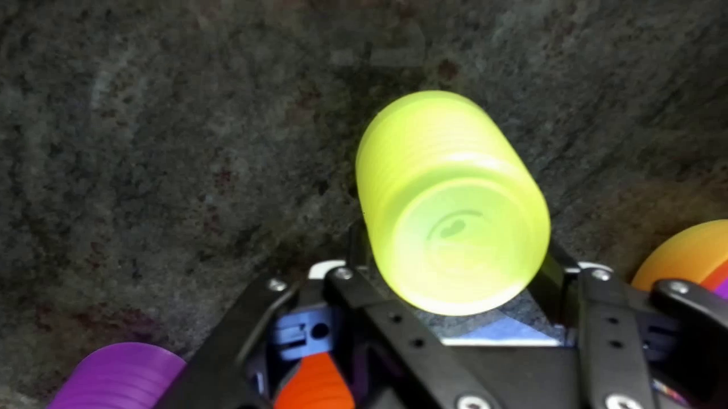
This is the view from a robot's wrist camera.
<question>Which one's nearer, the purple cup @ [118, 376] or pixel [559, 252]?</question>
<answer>pixel [559, 252]</answer>
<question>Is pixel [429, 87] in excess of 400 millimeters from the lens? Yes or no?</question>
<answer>no</answer>
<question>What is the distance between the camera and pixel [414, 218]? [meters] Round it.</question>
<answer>0.13</answer>
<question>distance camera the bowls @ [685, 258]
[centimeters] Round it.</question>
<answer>21</answer>
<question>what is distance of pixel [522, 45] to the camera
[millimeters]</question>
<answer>203</answer>
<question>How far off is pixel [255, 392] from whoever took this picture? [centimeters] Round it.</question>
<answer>8</answer>
